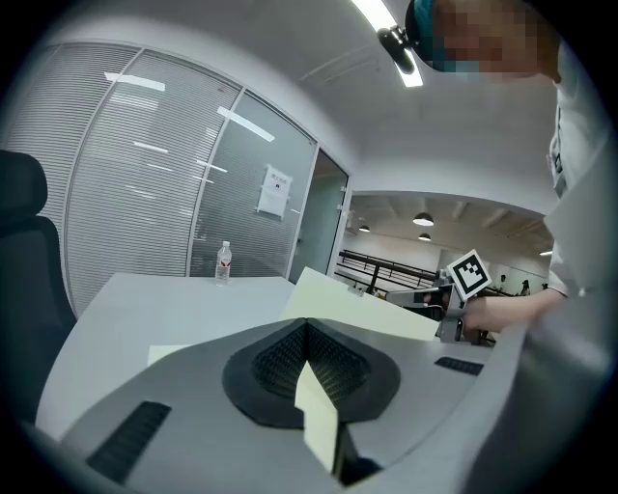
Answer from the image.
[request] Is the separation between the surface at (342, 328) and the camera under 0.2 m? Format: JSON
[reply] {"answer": true}
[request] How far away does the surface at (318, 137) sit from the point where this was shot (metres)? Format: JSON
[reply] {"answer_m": 1.46}
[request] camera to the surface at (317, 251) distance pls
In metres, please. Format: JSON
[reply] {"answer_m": 2.18}
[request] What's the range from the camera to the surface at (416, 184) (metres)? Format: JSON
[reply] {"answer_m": 1.64}
